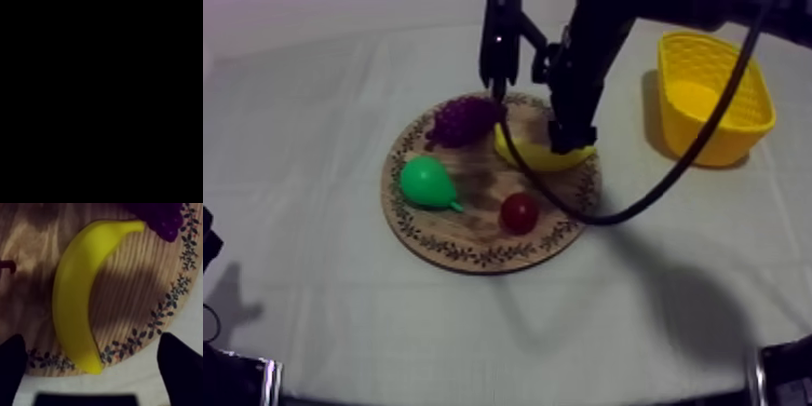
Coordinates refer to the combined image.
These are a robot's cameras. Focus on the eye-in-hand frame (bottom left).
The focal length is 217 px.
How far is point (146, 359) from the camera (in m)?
0.24
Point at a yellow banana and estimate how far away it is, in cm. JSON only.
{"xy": [74, 291], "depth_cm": 16.8}
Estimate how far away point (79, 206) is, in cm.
18.4
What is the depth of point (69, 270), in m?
0.16
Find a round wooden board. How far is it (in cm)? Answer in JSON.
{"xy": [130, 291], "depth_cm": 20.9}
